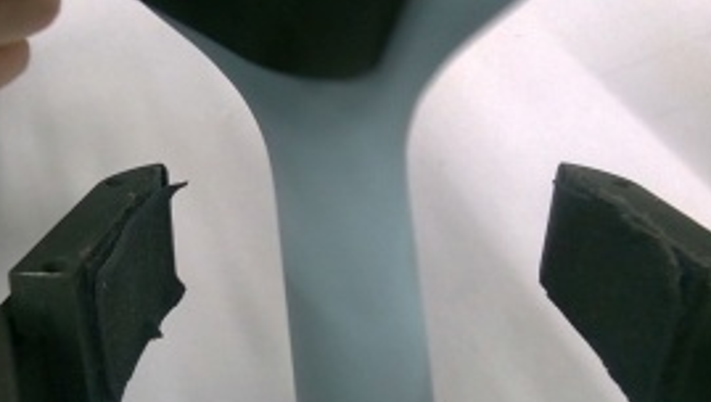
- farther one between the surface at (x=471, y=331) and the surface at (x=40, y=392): the surface at (x=471, y=331)
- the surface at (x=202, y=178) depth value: 0.212 m
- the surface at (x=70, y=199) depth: 0.201 m
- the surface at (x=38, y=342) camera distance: 0.068 m
